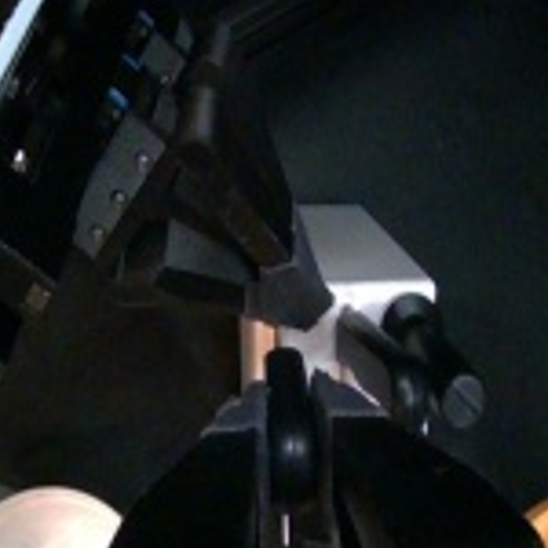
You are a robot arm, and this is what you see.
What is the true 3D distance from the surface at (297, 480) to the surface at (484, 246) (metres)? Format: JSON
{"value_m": 0.312}
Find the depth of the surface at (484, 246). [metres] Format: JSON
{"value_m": 0.392}
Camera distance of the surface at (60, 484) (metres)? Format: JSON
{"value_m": 0.329}
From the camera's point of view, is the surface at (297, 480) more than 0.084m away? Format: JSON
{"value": true}
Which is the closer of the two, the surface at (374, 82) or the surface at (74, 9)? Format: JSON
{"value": "surface at (74, 9)"}
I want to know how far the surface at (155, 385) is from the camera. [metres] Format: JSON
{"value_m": 0.349}
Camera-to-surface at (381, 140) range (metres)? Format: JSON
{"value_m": 0.410}
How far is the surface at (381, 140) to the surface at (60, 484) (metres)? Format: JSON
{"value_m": 0.271}
